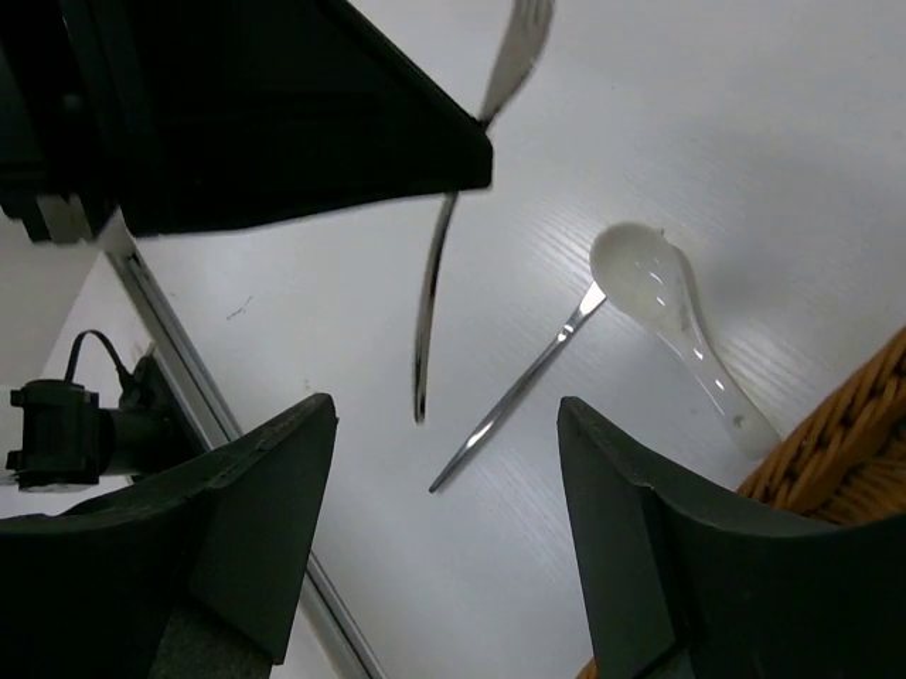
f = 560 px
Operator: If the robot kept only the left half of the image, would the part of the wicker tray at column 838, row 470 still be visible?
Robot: no
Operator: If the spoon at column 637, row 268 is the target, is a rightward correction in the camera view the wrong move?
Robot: no
